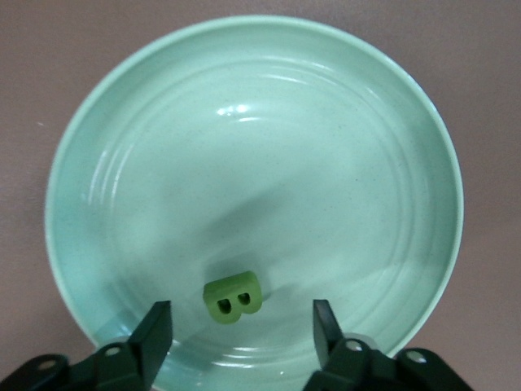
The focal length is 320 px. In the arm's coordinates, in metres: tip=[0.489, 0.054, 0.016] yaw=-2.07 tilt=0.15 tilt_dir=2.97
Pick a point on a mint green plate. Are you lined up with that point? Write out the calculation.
Mint green plate: at (264, 146)
Going straight down, the gripper lands at: (241, 301)
Offset right in the picture ≈ 0.014 m
Offset up in the picture ≈ 0.083 m
Picture right, in the arm's axes = (cos(yaw), sin(yaw)) = (cos(-2.07), sin(-2.07)) = (-0.479, -0.878)
Picture up, in the arm's axes = (-sin(yaw), cos(yaw)) = (0.878, -0.479)
Move = offset right × picture right + offset up × picture up = 0.014 × (-0.479, -0.878) + 0.083 × (0.878, -0.479) = (0.066, -0.052) m
Goal = tip + move = (0.489, 0.054) + (0.066, -0.052) = (0.555, 0.002) m
Length of the move = √(0.066² + (-0.052)²) = 0.084 m
Lined up (within 0.02 m)? 0.084 ≥ 0.02, so no
